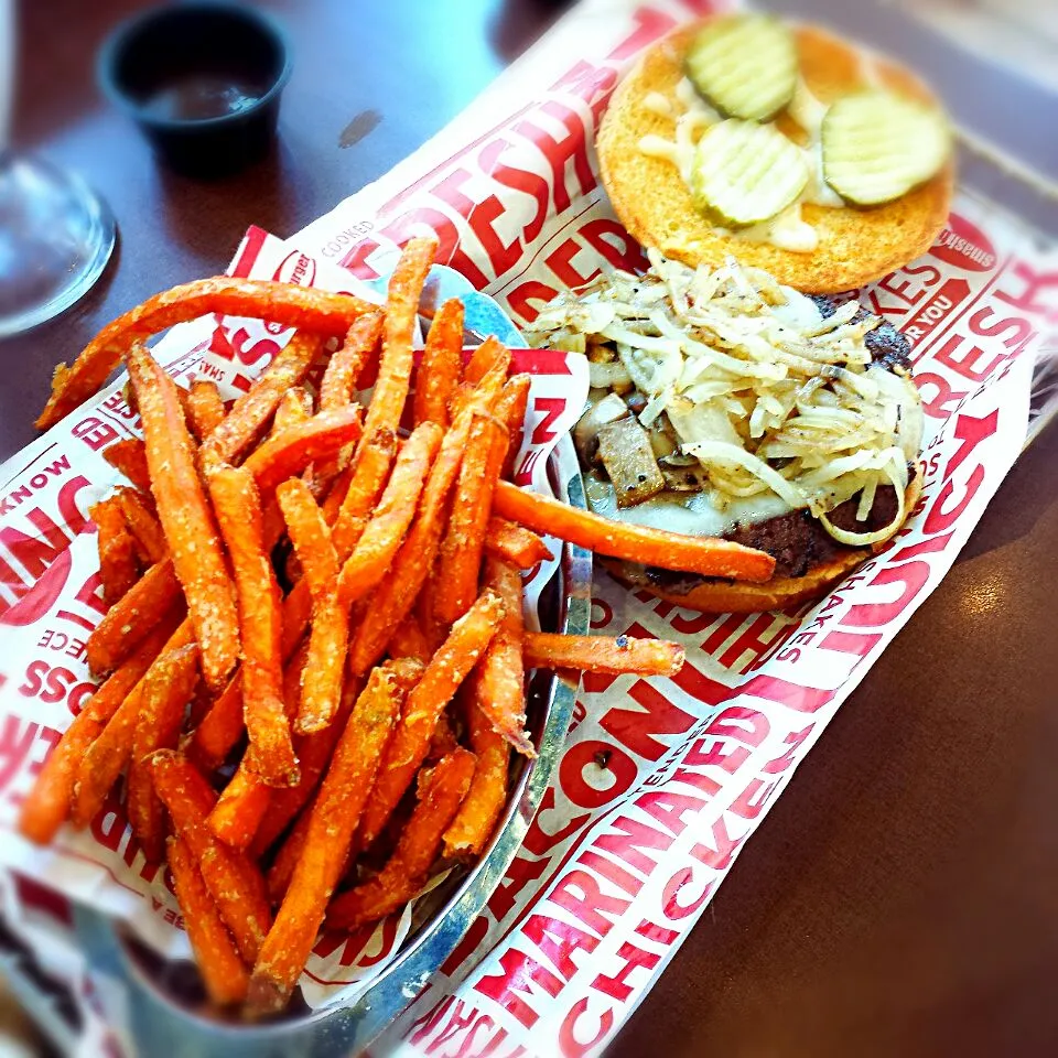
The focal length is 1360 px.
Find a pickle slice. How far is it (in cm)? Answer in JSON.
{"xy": [882, 146], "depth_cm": 36.8}
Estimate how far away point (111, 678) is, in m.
0.330
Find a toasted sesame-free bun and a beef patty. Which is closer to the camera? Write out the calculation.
Toasted sesame-free bun: pixel (835, 228), depth ~ 45.0 cm
Beef patty: pixel (791, 541), depth ~ 38.9 cm
Depths: 38.9 < 45.0
Closer to the camera: beef patty
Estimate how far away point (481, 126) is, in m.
0.464
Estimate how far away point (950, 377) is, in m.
0.457
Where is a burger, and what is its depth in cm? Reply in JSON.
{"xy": [742, 422], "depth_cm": 40.1}
